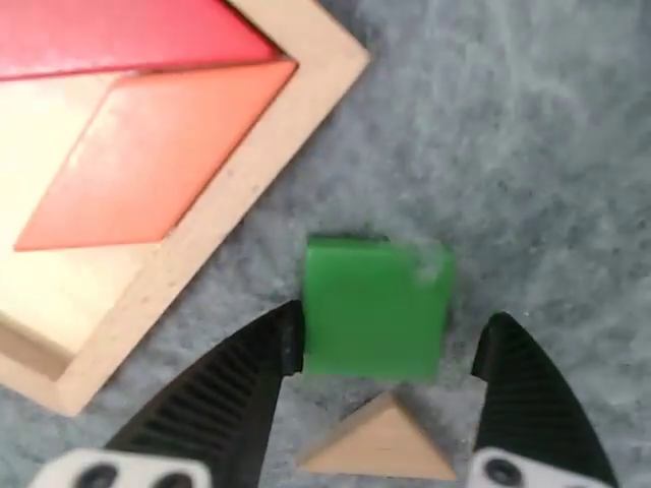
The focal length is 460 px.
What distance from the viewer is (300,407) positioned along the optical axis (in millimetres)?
136

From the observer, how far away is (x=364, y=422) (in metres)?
0.13

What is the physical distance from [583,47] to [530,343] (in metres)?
0.07

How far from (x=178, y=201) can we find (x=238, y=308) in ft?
0.12

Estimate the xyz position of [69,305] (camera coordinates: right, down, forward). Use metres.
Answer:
(-0.069, 0.016, 0.120)

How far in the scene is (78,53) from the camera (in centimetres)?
8.7

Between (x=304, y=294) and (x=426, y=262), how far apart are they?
0.102 feet

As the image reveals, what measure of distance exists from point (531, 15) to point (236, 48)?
2.37 inches

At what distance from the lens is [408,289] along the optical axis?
0.11m

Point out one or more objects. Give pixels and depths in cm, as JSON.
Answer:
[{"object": "small wood-coloured triangle", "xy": [377, 442], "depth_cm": 13.1}, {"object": "green square", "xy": [375, 307], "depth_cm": 11.4}]

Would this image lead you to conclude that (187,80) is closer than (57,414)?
Yes

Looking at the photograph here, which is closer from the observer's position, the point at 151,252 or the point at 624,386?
the point at 151,252

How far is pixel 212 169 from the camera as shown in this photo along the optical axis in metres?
0.10

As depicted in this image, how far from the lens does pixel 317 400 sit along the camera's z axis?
0.14 m

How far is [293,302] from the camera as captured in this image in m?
0.12

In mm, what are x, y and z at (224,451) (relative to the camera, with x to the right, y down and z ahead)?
(-19, 36, 79)

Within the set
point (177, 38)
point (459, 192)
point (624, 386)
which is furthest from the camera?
point (624, 386)

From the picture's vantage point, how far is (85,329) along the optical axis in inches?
4.83
